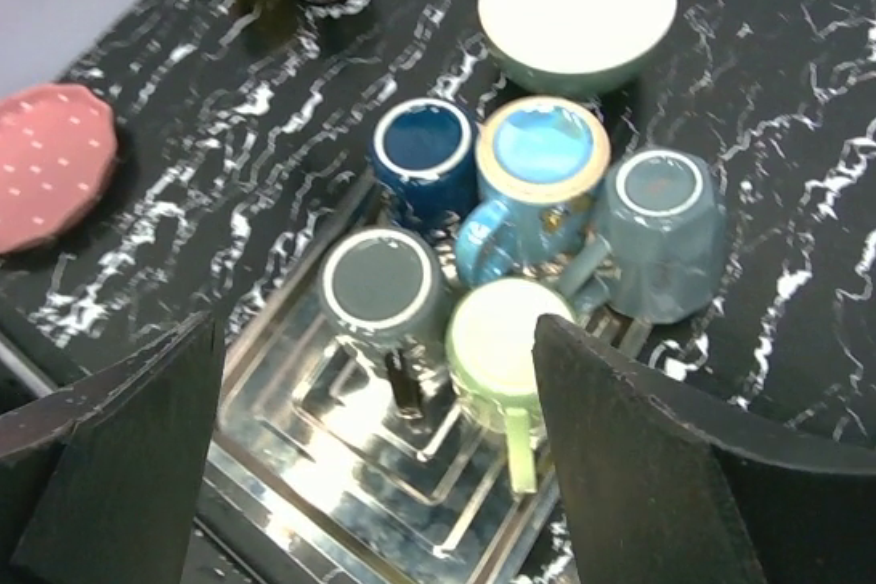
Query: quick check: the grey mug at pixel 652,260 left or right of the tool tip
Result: right
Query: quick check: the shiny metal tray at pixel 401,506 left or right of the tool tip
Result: right
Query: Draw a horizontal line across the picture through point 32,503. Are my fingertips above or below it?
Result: above
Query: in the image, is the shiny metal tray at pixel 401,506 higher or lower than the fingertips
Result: lower
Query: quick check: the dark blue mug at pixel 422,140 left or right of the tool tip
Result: right
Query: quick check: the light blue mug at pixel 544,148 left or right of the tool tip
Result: right
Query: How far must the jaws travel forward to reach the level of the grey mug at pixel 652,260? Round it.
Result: 16 cm
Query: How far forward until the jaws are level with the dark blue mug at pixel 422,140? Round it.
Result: 27 cm
